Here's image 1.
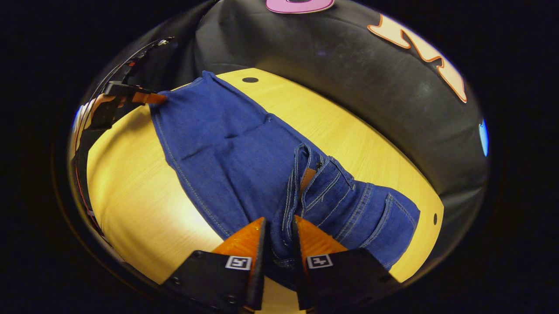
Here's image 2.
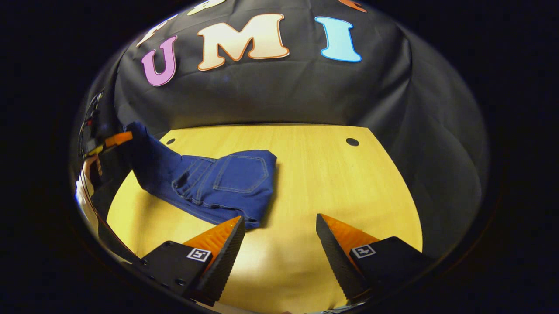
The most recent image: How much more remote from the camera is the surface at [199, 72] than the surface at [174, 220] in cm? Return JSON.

{"answer_cm": 10}

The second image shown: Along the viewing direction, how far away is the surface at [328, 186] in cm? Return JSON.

{"answer_cm": 36}

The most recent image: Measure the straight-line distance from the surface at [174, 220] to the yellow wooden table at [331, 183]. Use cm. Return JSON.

{"answer_cm": 46}

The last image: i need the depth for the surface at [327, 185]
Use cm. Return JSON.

{"answer_cm": 36}

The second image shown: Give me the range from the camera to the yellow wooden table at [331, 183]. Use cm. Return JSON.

{"answer_cm": 36}

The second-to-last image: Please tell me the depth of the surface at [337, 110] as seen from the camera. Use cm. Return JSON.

{"answer_cm": 32}

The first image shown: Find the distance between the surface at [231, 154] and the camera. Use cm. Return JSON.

{"answer_cm": 19}

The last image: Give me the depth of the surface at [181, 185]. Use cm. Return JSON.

{"answer_cm": 29}

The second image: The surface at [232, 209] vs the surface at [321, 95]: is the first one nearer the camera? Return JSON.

{"answer": true}

